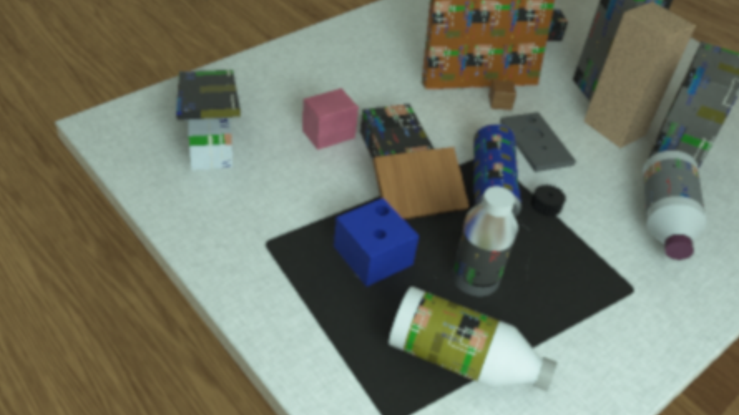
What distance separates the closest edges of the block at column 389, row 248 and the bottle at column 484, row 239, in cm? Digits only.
4.5
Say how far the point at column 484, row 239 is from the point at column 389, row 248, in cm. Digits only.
10.1
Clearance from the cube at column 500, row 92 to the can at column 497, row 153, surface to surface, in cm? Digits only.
9.5
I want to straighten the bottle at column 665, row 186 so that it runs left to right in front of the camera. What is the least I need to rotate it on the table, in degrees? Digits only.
78
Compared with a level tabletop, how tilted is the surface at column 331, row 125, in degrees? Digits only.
90
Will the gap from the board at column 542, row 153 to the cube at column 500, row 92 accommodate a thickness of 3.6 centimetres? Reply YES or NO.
NO.
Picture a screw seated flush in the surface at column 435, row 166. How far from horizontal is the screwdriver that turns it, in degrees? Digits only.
58
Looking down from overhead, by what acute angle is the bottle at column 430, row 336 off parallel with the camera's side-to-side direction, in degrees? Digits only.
23
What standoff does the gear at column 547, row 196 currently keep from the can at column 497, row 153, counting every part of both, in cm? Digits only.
2.2
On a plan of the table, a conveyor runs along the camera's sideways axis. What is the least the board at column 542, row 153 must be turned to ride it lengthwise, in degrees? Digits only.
71
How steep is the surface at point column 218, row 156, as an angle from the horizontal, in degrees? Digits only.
90
